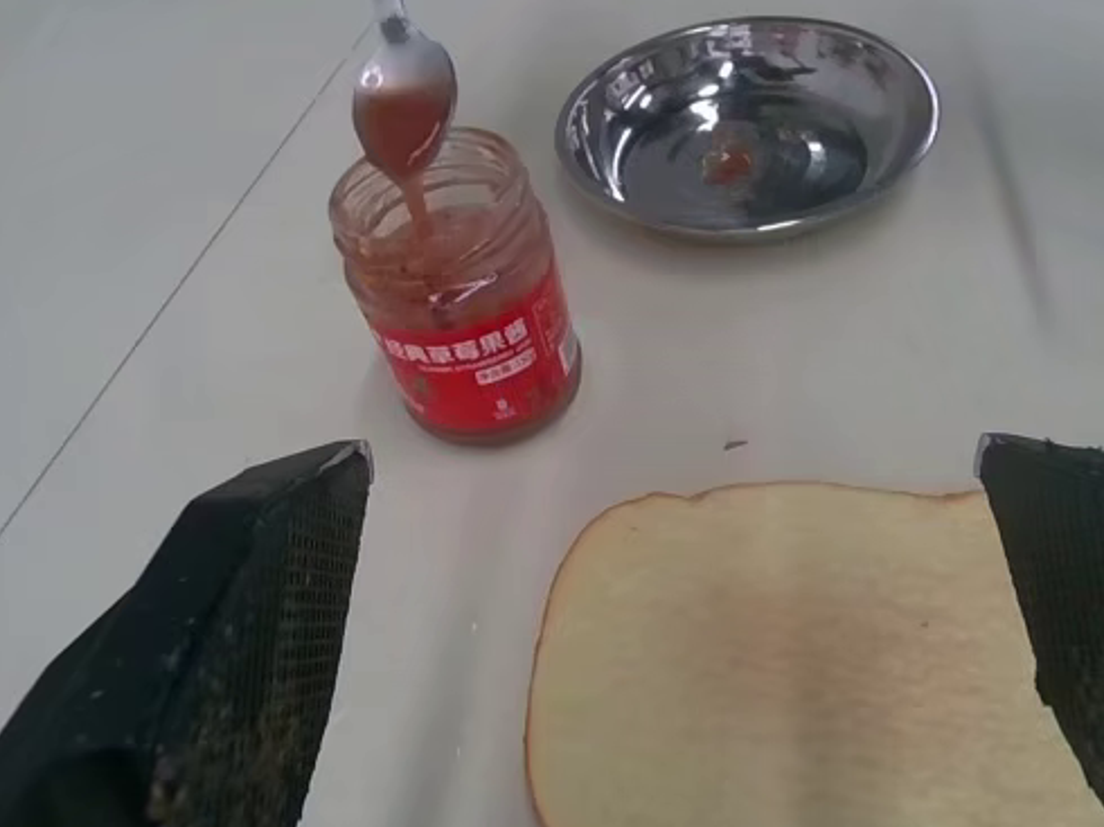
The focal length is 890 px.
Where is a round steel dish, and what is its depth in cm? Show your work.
Pixel: (731, 129)
Endpoints: (557, 129), (936, 129)
Apparent span = 936 - 557 = 379 px
Actual span ≈ 14.2 cm
Depth = focal length × actual span / apparent span = 890 × 14.2 / 379 = 33.3 cm
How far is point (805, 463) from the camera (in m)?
0.264
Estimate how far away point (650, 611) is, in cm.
22.8
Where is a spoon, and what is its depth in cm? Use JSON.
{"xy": [406, 91], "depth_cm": 21.1}
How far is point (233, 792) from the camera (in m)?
0.064
